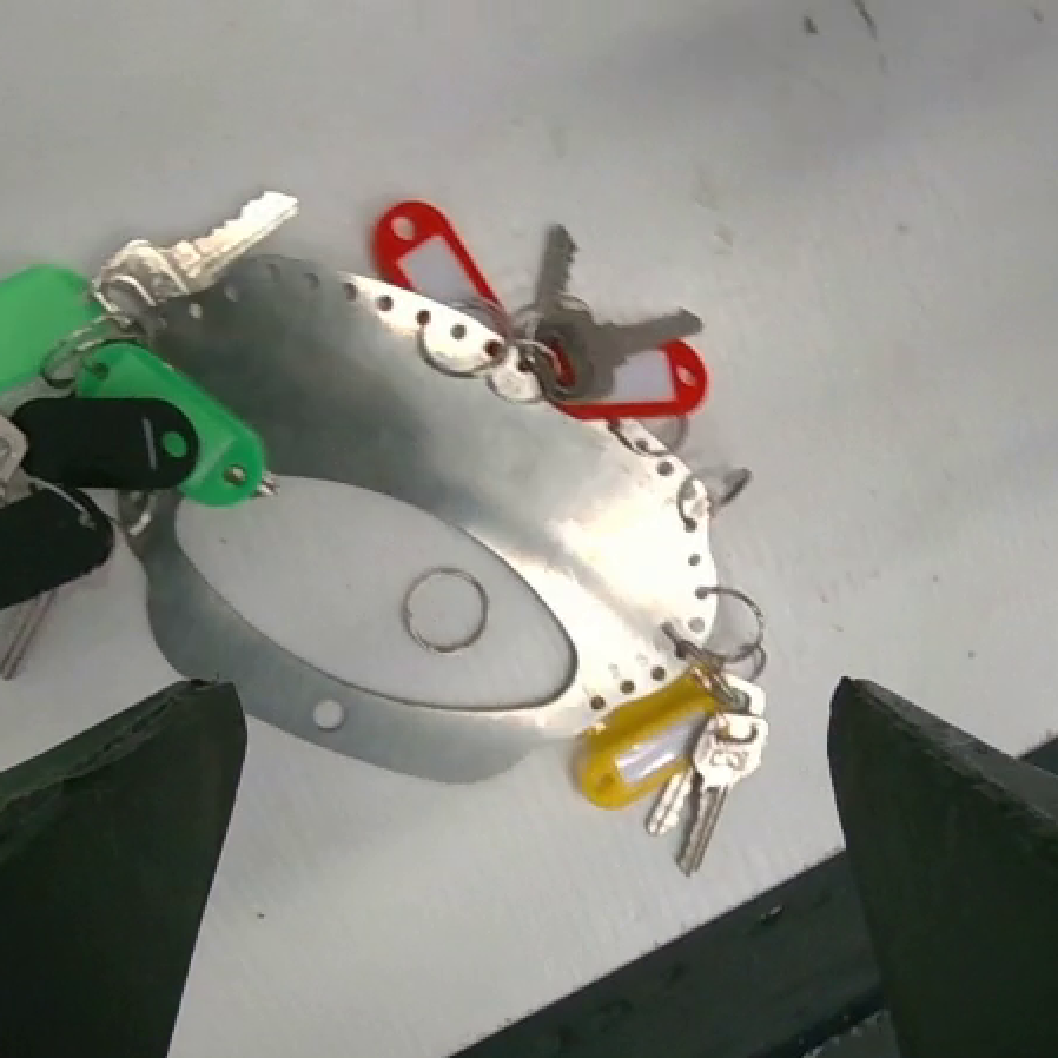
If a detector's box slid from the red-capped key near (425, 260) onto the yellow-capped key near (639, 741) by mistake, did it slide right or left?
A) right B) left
A)
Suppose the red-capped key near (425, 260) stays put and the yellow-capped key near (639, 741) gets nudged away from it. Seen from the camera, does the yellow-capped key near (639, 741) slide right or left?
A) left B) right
B)
